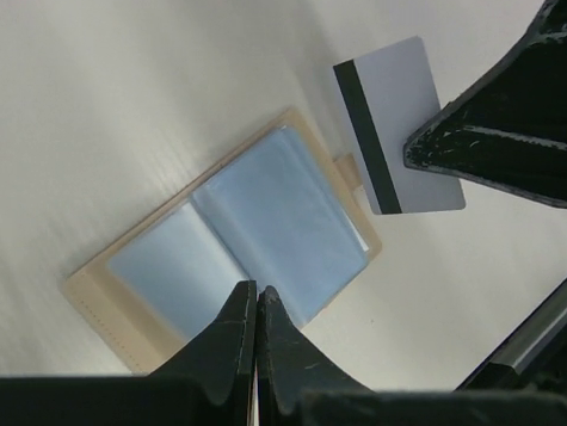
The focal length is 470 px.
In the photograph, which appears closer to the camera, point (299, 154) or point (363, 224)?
point (299, 154)

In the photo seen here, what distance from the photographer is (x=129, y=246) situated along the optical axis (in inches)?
8.89

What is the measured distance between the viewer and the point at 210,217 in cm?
24.4

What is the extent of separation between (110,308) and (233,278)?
6.4 cm

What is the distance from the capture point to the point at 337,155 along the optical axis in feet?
0.94

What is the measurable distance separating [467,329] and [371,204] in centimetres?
13.3

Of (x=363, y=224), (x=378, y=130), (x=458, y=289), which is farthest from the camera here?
(x=458, y=289)

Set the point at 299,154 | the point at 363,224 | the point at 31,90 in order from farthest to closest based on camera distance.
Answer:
1. the point at 363,224
2. the point at 299,154
3. the point at 31,90

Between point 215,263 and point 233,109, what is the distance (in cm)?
8.5

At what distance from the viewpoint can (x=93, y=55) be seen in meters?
0.23

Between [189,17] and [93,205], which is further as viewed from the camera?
[189,17]

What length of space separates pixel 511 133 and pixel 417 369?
177 mm

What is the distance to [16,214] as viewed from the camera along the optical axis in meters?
0.21

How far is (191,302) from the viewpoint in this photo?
23.6cm

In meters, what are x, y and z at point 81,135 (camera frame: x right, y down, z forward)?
(-0.097, -0.037, 0.220)

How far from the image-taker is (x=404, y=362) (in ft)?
0.99

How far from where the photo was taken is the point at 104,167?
225mm

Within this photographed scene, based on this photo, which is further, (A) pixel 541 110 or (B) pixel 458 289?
(B) pixel 458 289

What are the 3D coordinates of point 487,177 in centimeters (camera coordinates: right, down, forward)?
(8.8, -1.5, 20.9)

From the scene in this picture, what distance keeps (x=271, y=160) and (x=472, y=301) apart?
0.596ft

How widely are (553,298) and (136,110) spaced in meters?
0.34

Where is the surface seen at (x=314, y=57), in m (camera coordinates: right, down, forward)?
(0.018, -0.091, 0.282)

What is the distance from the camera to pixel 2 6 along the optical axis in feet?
0.68
